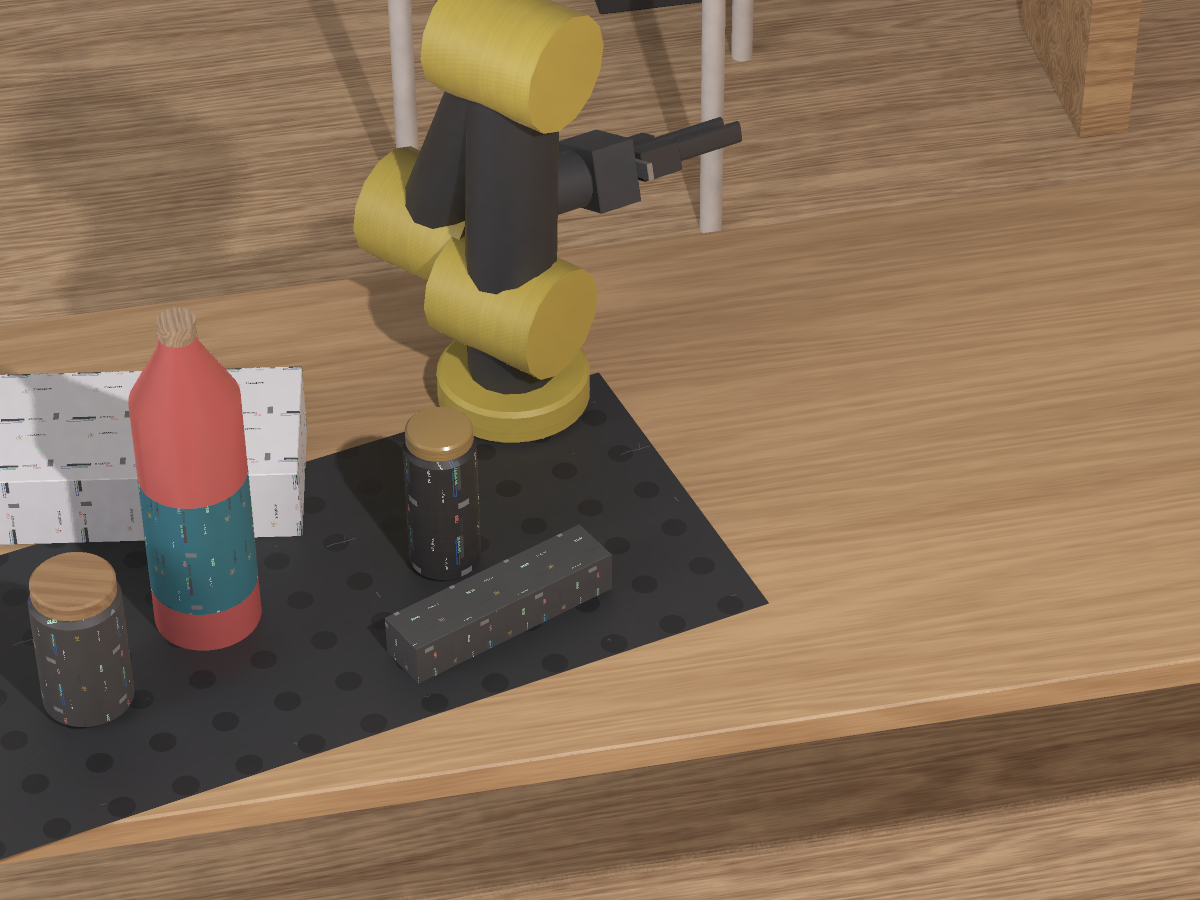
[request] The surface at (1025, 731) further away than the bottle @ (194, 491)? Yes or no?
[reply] Yes.
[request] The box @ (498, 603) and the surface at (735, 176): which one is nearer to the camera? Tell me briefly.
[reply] The box @ (498, 603).
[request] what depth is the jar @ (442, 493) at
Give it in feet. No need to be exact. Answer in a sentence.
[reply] The depth is 10 feet.
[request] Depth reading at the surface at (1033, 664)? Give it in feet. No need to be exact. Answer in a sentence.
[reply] It's 10 feet away.
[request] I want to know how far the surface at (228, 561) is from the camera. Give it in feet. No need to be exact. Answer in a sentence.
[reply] The depth is 10 feet.
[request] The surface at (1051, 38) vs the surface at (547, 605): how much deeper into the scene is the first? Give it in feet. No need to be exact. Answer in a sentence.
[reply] That's about 6 feet.
